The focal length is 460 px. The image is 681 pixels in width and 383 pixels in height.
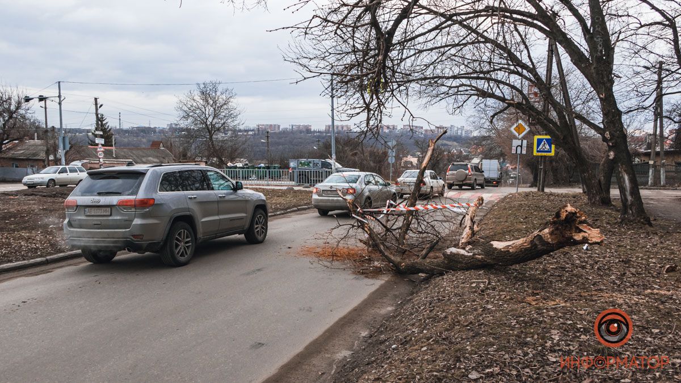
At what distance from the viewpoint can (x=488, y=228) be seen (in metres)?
10.7

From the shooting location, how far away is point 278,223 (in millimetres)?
14039

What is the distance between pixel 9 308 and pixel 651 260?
8.50 meters

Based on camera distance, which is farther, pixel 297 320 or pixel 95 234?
pixel 95 234

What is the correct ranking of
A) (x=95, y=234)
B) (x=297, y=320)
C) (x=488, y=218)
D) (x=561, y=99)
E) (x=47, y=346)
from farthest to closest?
1. (x=561, y=99)
2. (x=488, y=218)
3. (x=95, y=234)
4. (x=297, y=320)
5. (x=47, y=346)

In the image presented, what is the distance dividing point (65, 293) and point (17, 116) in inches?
2037

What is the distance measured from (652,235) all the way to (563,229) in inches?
187

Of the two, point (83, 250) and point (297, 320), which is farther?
point (83, 250)

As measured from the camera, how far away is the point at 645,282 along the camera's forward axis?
17.3 ft

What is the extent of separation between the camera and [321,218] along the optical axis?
15125 millimetres

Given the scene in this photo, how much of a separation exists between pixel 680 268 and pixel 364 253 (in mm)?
4884

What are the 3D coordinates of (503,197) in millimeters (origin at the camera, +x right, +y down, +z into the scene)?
(7235, 252, 20328)

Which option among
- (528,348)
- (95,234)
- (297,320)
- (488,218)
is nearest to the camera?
(528,348)

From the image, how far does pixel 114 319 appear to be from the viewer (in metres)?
5.22

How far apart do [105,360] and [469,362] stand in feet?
10.4

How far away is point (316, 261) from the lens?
844cm

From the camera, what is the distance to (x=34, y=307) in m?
5.67

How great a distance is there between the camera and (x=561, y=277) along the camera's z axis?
229 inches

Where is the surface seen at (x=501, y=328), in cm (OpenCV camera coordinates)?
(139, 119, 397)

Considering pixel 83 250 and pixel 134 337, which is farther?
pixel 83 250

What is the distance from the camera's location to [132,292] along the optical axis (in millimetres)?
6309

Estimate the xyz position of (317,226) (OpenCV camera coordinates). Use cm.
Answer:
(-67, 100, 1327)

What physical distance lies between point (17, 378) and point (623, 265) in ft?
22.9
